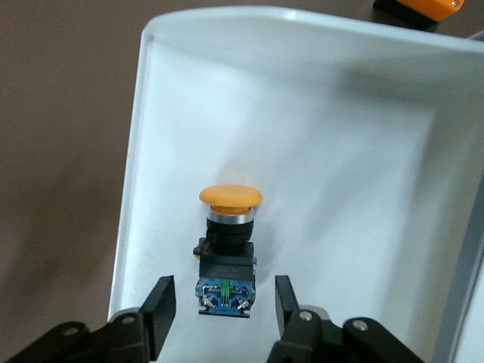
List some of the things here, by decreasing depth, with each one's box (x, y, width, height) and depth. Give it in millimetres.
1. white plastic bin: [110, 7, 374, 355]; 240 mm
2. orange and black object: [193, 185, 69, 133]; 220 mm
3. yellow push button switch: [200, 185, 63, 30]; 210 mm

